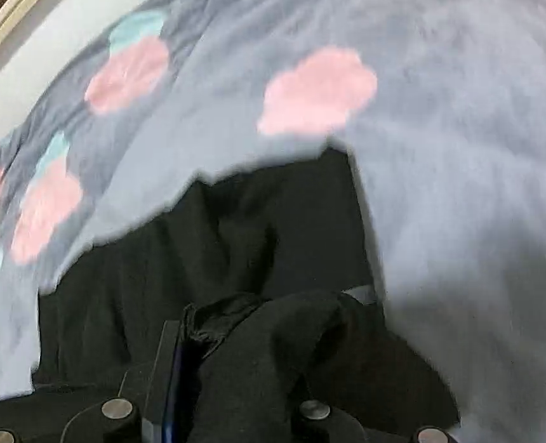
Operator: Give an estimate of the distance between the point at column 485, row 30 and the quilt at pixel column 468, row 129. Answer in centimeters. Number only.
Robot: 13.6
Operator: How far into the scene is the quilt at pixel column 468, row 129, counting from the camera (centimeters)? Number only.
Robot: 33.4
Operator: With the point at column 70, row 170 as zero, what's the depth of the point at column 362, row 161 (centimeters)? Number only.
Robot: -27.6
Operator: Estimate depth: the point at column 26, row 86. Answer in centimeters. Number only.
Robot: 78.5
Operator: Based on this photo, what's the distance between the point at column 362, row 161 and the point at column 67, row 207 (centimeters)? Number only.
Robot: 50.6
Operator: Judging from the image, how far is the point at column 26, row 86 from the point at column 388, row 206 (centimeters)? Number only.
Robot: 89.2
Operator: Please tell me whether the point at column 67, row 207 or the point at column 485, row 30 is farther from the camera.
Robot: point at column 67, row 207
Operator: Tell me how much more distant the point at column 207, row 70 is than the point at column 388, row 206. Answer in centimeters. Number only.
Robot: 22.1
